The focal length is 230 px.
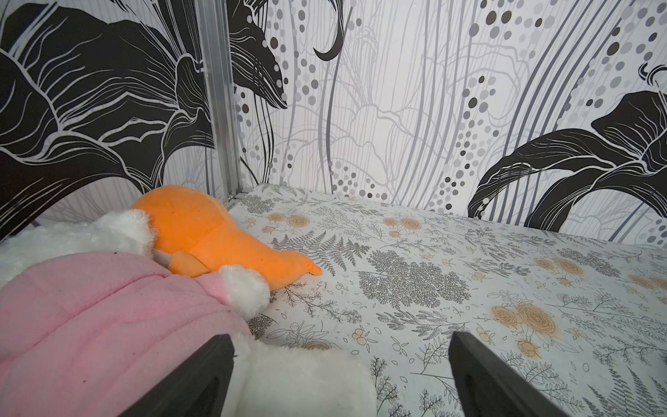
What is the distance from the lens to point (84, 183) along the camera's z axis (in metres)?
0.265

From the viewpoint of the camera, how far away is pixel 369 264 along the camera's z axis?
34.7 cm

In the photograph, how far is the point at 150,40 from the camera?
320 millimetres

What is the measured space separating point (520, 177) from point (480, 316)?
300mm

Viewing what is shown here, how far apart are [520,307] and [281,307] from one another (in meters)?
0.313

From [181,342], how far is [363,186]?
0.419 m

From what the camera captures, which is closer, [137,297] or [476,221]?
[137,297]

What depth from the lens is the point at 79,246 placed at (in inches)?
6.74

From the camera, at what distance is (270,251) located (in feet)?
0.899

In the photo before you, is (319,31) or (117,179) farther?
(319,31)

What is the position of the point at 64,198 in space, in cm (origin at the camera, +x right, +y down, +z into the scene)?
(-28.9, -1.2, 24.7)

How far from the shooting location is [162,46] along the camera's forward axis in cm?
34.0

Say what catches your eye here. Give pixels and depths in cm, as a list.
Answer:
- orange plush (216,234): 25.4 cm
- white-and-pink plush toy (90,307): 13.2 cm

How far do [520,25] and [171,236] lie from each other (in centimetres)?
55.7

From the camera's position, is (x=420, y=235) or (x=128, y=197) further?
(x=420, y=235)

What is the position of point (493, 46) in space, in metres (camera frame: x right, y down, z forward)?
(0.253, -0.249, 0.382)

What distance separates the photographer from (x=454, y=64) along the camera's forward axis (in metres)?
0.400

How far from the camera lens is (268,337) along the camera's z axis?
9.37 inches
